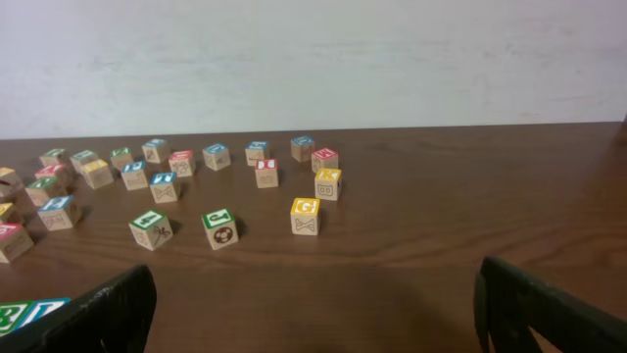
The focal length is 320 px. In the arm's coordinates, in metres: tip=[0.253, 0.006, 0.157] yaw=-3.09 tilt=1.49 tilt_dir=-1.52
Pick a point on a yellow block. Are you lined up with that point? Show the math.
Yellow block: pixel (306, 206)
Going straight down, the gripper lands: below the picture
Error right in the picture ≈ -0.014 m
Error up in the picture ≈ 0.230 m
Picture right, in the arm's axes = (cos(yaw), sin(yaw)) = (cos(-3.09), sin(-3.09)) = (-0.999, -0.052)
Picture up, in the arm's axes = (-sin(yaw), cos(yaw)) = (0.052, -0.999)
Move = error right * picture right + error up * picture up = -0.014 * (-0.999, -0.052) + 0.230 * (0.052, -0.999) = (0.026, -0.229) m
New position = tip + move = (0.253, 0.006) + (0.026, -0.229) = (0.279, -0.223) m
Distance to move = sqrt(0.026^2 + (-0.229)^2) = 0.230 m
Lined up (within 0.02 m)? 0.230 >= 0.02, so no
